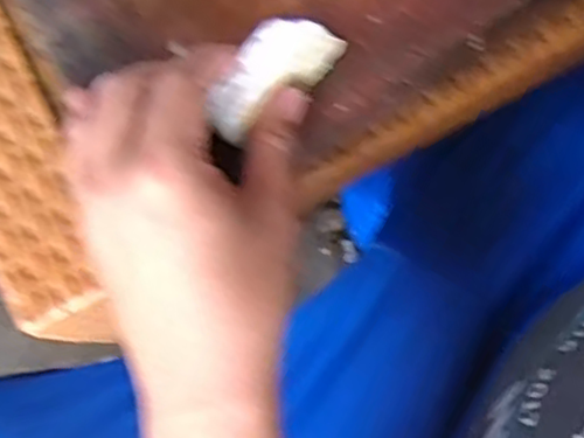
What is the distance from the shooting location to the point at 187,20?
397 mm

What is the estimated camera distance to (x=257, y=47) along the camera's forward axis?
356mm

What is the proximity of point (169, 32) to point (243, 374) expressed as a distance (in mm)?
181

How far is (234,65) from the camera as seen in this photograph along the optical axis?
0.354 m

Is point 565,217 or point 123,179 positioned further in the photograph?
point 565,217

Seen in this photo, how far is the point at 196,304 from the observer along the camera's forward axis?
1.013 ft

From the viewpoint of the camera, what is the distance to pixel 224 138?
358 mm

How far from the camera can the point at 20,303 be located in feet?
1.322

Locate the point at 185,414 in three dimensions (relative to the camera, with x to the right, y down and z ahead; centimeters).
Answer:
(-4.1, 7.6, 31.0)

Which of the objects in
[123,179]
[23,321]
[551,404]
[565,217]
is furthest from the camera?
[565,217]

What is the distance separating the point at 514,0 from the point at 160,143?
19.4 centimetres

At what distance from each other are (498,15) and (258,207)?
0.160 metres

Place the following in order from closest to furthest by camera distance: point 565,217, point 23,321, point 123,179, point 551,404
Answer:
point 123,179, point 551,404, point 23,321, point 565,217

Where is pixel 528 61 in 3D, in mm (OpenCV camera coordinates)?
(128, -85, 417)

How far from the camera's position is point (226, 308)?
1.014 ft

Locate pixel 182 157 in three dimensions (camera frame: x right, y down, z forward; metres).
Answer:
(-0.043, -0.025, 0.313)

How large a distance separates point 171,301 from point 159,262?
1.6 cm

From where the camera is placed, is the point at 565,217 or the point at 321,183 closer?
the point at 321,183

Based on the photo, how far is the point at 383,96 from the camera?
38.1cm

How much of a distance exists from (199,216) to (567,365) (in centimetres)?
18.5

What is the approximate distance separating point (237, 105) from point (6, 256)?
151 mm

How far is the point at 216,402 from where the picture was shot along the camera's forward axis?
30.9cm
